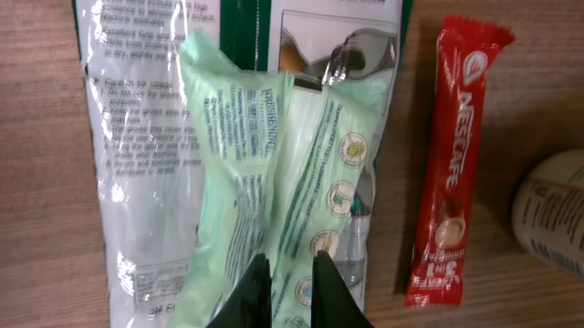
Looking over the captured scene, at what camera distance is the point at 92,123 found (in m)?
0.128

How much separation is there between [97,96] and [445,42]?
6.09 inches

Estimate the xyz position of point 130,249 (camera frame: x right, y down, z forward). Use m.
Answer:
(-0.078, 0.041, 0.141)

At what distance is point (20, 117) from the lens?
12.6 centimetres

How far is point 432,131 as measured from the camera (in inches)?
5.76

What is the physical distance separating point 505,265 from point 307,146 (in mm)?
166

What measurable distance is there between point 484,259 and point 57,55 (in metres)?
0.246

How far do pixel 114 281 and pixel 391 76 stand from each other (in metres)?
0.165

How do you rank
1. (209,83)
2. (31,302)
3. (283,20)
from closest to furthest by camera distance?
(209,83), (283,20), (31,302)

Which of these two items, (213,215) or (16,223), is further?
(16,223)

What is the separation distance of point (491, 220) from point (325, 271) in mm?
147

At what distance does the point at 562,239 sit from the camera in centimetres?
13.9

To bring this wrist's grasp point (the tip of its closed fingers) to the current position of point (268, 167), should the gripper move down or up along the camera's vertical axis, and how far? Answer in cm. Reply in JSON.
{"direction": "up", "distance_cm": 3.3}

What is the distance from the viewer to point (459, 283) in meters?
0.169

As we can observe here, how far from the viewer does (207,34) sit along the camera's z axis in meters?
0.123

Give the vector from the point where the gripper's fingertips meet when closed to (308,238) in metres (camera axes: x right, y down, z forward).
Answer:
(0.007, -0.007, 0.013)

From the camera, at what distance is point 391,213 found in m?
0.162

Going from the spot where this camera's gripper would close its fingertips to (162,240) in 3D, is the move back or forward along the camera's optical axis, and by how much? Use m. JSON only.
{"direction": "forward", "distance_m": 0.047}

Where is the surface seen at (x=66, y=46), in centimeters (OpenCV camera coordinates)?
(-9.5, -5.0, 12.2)

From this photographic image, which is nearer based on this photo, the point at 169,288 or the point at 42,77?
the point at 42,77

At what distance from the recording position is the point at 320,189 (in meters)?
0.107

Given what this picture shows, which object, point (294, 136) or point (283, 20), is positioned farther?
point (283, 20)

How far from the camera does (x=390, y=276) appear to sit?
6.78 inches

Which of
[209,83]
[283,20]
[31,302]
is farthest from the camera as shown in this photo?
[31,302]

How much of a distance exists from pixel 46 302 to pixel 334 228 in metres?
0.151

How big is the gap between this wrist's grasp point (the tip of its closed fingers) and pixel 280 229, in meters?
0.016

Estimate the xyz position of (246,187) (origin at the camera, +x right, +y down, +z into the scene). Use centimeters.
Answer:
(-1.6, 0.8, 10.2)
